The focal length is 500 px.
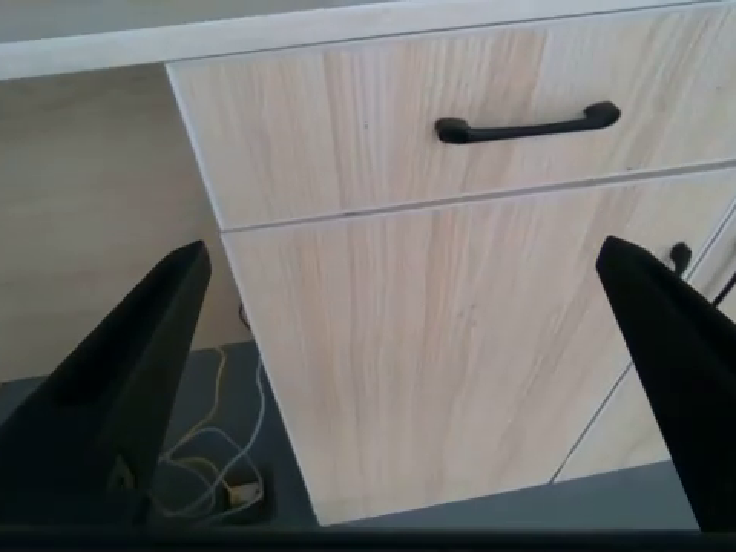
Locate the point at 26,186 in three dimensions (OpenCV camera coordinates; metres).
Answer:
(-0.553, -0.146, 0.812)

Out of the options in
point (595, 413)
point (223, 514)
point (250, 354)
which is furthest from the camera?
point (250, 354)

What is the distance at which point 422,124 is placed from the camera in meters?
0.36

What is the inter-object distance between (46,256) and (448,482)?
848mm

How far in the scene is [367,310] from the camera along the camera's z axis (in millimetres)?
513

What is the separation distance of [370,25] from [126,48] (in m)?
0.14

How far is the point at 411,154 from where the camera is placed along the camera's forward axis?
37.8cm

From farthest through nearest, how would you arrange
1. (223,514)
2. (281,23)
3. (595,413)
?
(223,514) → (595,413) → (281,23)

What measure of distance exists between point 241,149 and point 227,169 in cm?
2.0

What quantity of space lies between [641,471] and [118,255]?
3.643ft

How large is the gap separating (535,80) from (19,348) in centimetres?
119.8

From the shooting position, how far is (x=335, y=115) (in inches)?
13.18

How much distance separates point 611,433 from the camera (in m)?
0.86

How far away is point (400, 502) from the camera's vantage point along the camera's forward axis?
0.95m

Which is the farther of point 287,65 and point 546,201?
point 546,201

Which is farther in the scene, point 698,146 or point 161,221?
point 161,221

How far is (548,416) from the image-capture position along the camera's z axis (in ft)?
2.57

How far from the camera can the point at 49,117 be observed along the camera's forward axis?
0.74 m

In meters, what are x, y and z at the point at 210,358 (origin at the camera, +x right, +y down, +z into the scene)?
(-0.378, 0.199, 1.214)

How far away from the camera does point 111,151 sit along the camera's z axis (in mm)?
790

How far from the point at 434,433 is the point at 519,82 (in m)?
0.55

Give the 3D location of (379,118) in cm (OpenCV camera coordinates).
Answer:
(0.8, -10.8, 34.6)
